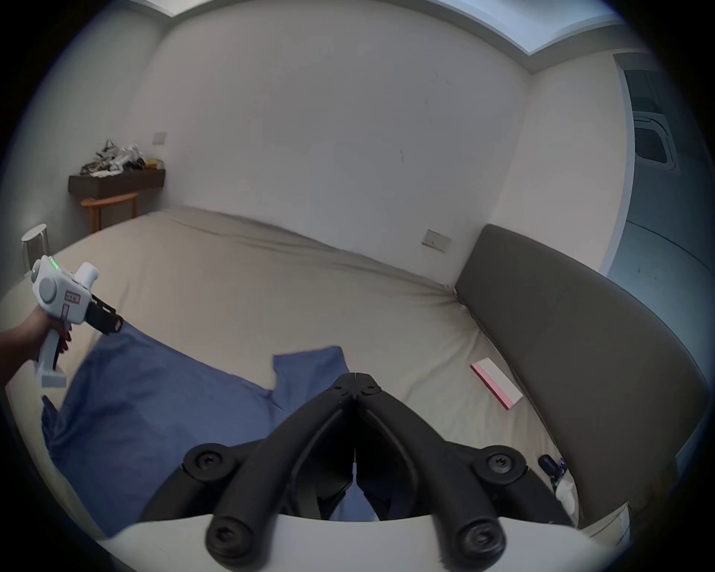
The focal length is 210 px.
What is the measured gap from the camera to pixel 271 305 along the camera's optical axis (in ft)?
1.919

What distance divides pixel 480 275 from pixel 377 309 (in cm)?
70.8

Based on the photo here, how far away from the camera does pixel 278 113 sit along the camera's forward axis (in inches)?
35.48

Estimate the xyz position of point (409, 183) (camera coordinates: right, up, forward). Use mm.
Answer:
(296, 586, 1095)

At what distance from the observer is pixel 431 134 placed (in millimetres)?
958

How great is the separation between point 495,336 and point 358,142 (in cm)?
121.5

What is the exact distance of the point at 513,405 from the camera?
495 millimetres

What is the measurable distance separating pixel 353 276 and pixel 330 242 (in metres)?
0.392

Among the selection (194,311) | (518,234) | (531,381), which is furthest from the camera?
(518,234)

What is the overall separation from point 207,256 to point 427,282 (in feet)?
3.864

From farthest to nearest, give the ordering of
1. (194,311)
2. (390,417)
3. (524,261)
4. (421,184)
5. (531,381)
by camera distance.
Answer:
(421,184) → (524,261) → (531,381) → (194,311) → (390,417)

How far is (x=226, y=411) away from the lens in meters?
0.278

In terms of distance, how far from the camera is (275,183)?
3.578 ft

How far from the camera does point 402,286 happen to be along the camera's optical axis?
1.058 m

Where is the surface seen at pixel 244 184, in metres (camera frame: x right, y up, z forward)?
(-0.692, 0.628, 1.082)

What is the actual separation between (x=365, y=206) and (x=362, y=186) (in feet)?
0.385

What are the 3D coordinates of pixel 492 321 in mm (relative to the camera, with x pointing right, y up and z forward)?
(652, -168, 881)

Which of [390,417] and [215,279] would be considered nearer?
[390,417]

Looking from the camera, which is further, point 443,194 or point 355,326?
point 443,194

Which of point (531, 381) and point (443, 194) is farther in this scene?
point (443, 194)

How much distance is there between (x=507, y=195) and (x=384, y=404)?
1440 mm

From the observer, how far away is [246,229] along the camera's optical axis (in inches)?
40.13

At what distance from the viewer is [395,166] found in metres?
1.053
